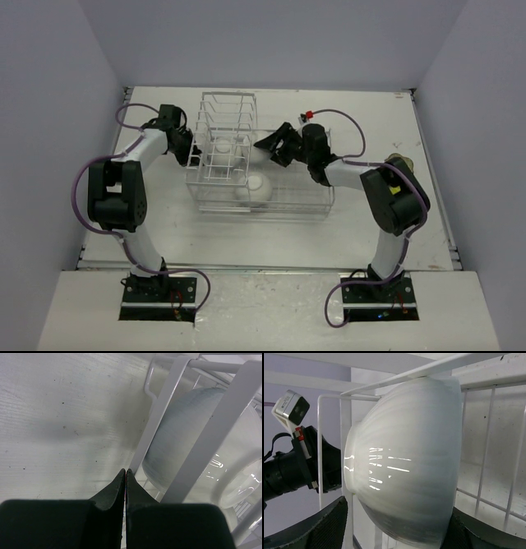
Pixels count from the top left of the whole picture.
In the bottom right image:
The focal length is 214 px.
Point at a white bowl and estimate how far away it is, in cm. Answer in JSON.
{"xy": [404, 456], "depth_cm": 11.1}
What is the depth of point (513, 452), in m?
0.185
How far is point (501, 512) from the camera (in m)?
0.200
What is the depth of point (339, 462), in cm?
32.3
